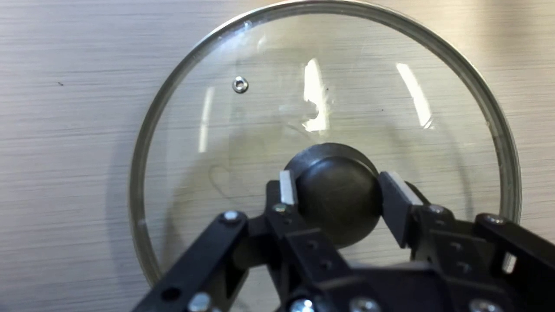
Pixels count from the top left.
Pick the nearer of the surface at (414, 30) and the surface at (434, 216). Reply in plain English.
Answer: Pretty sure it's the surface at (434, 216).
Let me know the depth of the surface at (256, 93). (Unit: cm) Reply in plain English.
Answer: Somewhere near 23cm.
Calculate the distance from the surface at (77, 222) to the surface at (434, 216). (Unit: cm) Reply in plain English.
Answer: It comes to 22cm.
